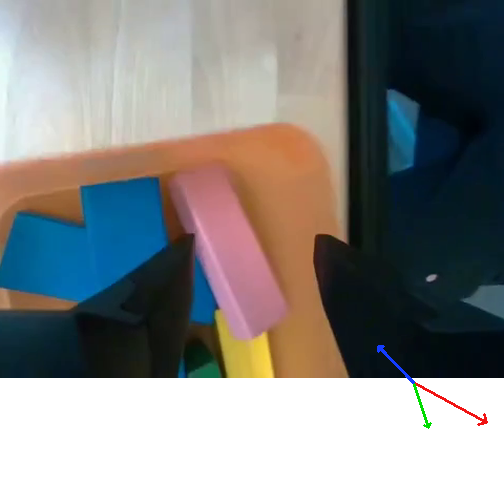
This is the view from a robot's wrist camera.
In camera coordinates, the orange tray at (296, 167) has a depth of 18cm.
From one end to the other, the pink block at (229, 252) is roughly 7cm.
